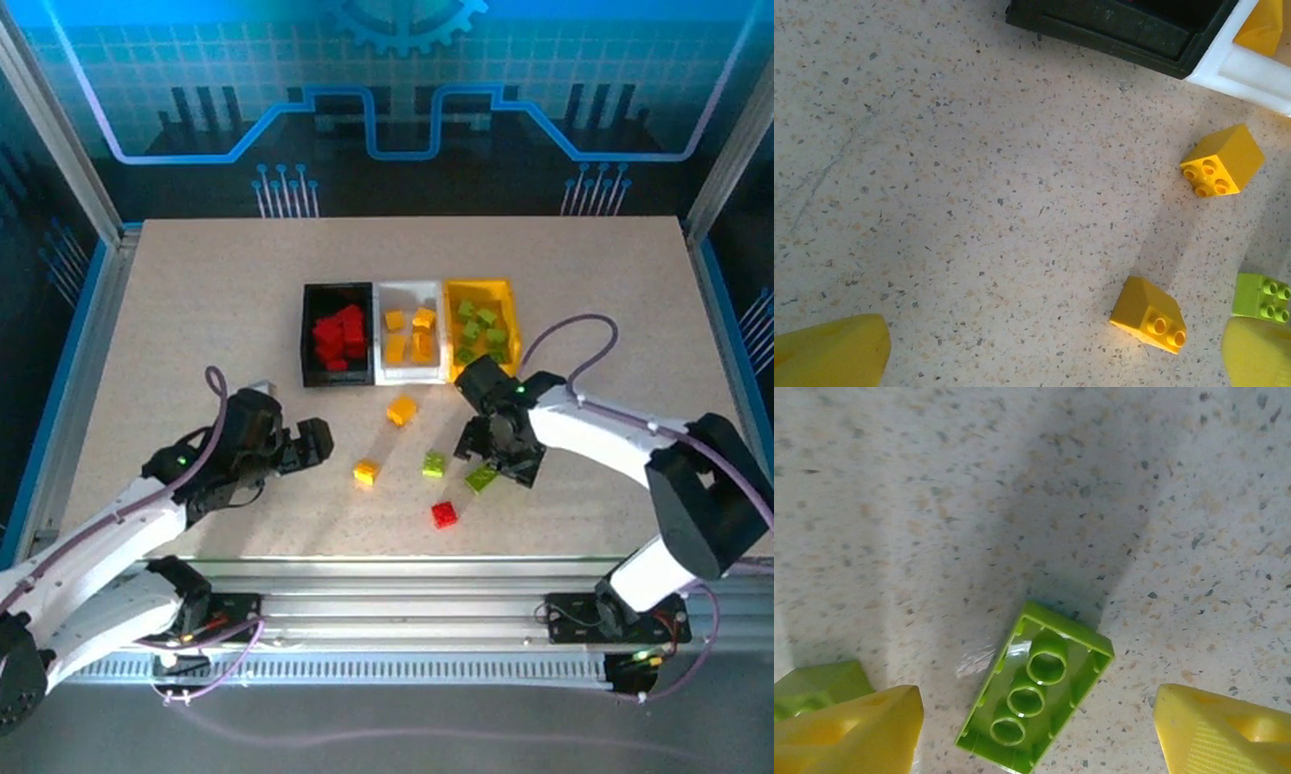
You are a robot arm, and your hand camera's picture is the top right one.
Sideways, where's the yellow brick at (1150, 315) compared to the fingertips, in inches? 2.1 to the right
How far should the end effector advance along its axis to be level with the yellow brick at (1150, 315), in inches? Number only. 2.9
